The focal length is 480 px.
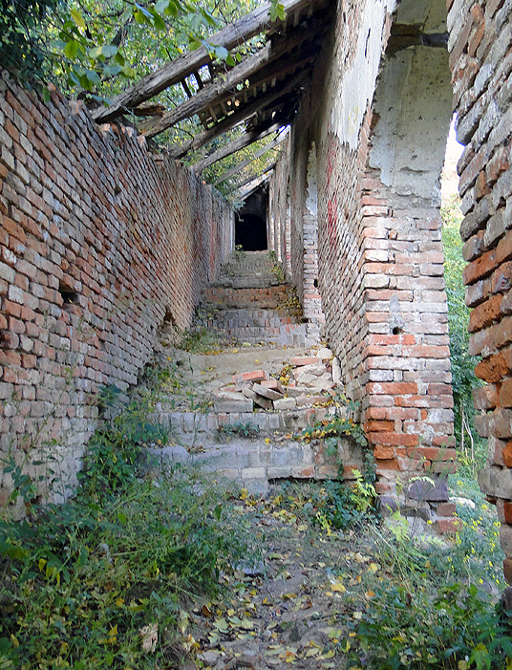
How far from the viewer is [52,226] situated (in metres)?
3.45

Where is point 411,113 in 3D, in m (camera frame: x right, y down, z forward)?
(1.27, -1.81, 3.86)

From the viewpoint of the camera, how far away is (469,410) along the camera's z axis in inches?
349

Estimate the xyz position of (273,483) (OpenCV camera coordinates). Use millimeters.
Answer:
(161, 1349, 4376)

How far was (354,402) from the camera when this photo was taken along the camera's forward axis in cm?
447

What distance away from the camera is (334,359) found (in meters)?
5.52

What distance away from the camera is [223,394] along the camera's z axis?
212 inches

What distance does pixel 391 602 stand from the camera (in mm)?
2328

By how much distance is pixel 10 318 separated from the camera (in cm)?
285

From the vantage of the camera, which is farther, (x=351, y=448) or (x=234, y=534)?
(x=351, y=448)

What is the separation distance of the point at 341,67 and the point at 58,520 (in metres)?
5.04

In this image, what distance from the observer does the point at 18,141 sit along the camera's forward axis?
2970 millimetres

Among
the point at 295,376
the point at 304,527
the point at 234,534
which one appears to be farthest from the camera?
the point at 295,376

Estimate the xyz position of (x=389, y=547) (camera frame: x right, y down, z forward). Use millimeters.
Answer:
(860, 1368, 3111)

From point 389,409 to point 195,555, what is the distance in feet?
6.40

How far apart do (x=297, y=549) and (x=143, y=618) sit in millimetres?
1420

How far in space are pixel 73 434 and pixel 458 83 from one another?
3.37 metres

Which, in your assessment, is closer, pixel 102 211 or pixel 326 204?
pixel 102 211

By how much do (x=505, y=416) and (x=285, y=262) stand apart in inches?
452

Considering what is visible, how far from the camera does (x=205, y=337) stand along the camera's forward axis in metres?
7.86

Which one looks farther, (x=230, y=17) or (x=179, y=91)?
(x=179, y=91)

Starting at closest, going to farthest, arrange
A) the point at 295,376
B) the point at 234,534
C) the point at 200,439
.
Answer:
1. the point at 234,534
2. the point at 200,439
3. the point at 295,376

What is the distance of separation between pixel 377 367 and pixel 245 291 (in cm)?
626
